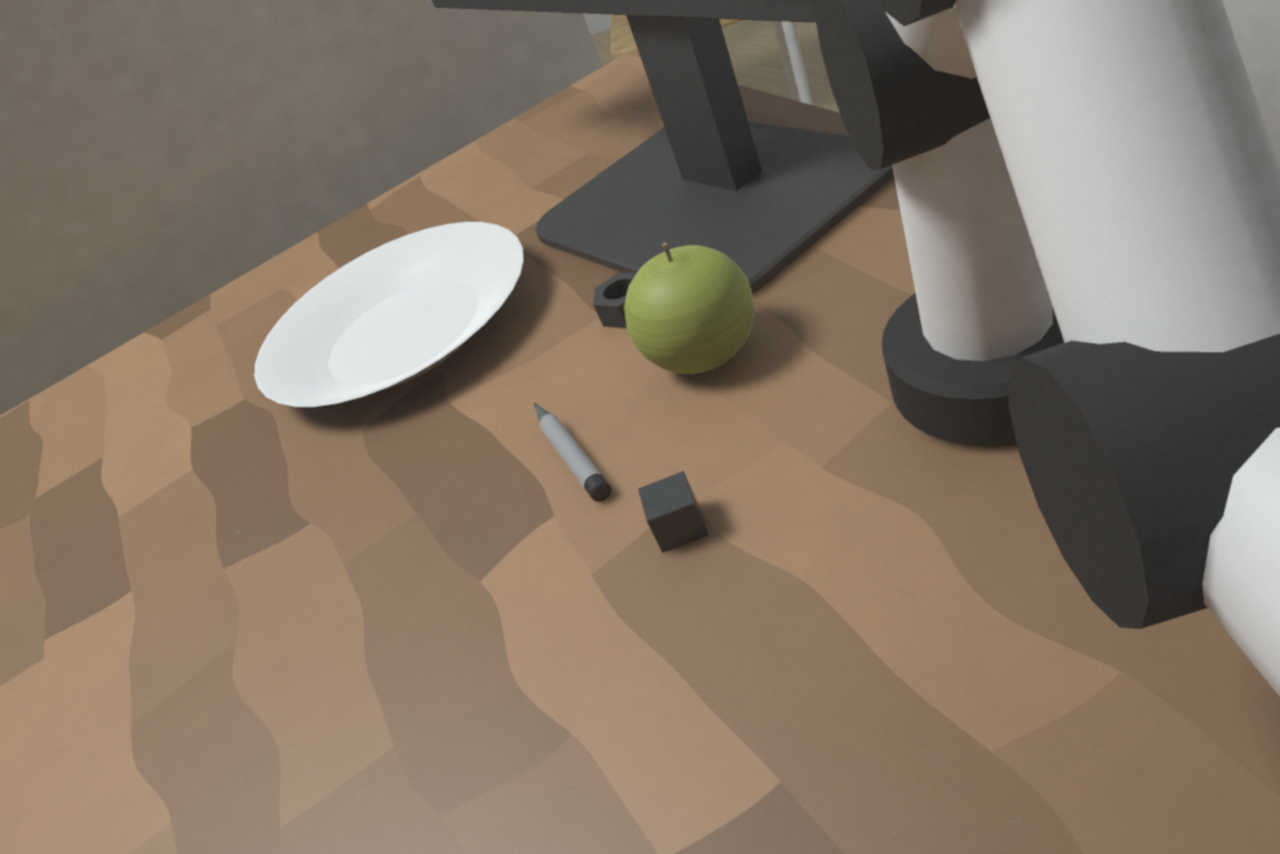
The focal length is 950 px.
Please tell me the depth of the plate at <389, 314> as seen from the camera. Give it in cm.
67.1
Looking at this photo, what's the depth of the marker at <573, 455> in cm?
47.4
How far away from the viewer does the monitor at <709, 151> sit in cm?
61.2
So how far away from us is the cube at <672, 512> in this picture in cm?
40.6
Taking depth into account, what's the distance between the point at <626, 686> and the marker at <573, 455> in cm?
13.6
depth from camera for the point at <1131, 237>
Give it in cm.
20.6
